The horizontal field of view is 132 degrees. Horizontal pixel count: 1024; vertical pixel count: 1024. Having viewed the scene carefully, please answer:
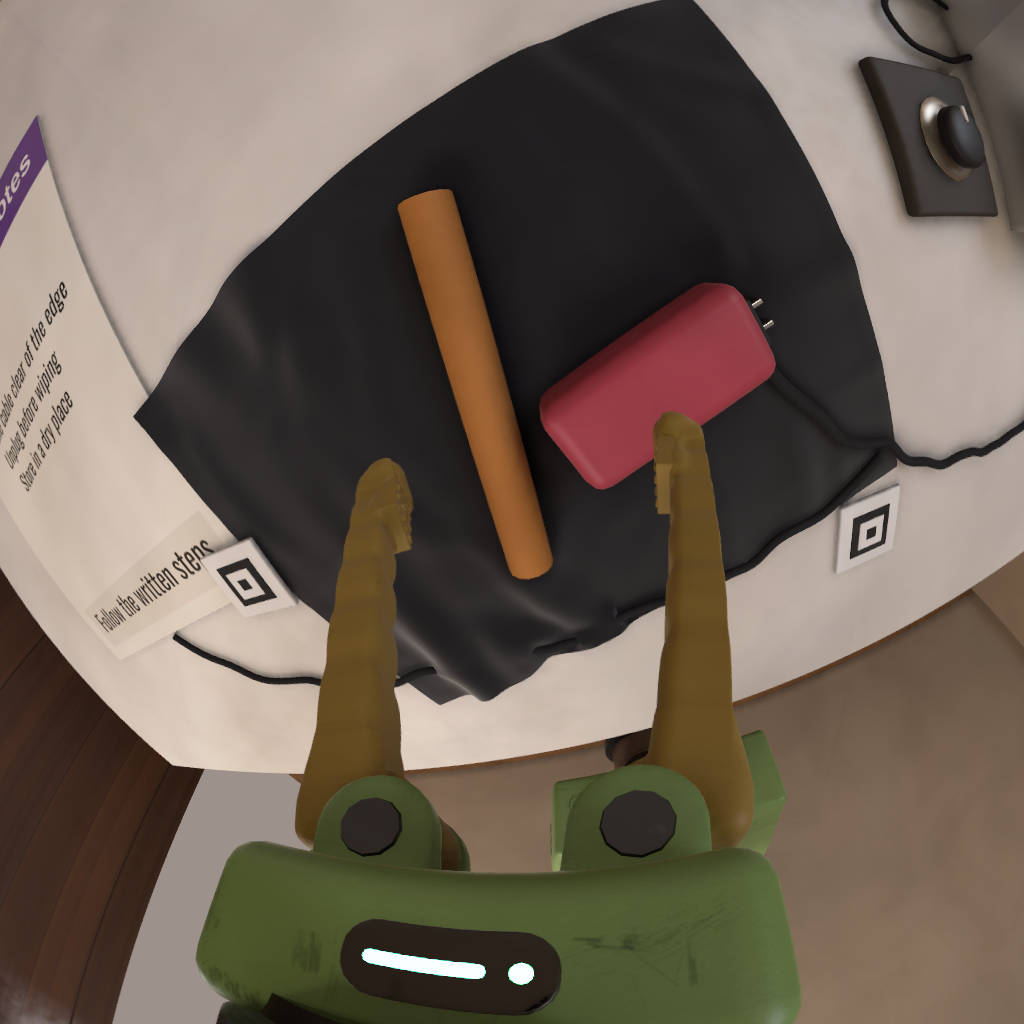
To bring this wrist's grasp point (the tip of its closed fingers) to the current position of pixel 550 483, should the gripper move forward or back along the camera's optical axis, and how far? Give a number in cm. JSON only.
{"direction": "forward", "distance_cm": 9.5}

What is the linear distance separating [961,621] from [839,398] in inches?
84.15

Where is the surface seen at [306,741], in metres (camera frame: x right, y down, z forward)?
(-0.239, 0.267, 0.433)

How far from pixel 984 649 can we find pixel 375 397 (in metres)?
2.340

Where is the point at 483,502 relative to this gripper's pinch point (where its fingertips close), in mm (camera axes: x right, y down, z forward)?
(-24, 14, 103)

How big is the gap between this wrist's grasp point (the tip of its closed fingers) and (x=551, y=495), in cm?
10.0

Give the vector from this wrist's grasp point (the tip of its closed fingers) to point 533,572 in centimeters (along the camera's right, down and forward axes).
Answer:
(0.7, 5.6, 9.4)

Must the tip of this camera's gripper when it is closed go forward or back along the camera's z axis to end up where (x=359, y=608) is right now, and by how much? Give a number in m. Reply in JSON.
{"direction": "back", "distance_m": 0.076}

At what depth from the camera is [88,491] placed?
27.3 centimetres

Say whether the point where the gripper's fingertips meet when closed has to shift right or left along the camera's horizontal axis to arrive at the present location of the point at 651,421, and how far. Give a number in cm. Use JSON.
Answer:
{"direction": "right", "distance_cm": 6.0}

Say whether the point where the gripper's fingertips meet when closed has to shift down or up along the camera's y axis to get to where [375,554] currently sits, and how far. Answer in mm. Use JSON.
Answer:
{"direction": "down", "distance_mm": 31}

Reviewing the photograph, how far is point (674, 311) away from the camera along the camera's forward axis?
0.615 feet

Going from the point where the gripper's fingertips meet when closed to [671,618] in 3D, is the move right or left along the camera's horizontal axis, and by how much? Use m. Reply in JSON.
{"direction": "right", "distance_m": 0.023}

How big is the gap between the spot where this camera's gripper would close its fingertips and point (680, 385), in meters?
0.085

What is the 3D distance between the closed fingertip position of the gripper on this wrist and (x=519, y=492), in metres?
0.071

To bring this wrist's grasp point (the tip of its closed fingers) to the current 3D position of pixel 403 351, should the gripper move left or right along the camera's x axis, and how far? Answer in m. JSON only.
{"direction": "left", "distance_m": 0.066}

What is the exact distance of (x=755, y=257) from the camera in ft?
0.642

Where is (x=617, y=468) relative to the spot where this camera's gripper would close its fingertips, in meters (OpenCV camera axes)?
(0.045, -0.002, 0.041)

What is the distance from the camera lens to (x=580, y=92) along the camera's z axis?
0.509 ft

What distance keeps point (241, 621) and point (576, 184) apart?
1.353 feet
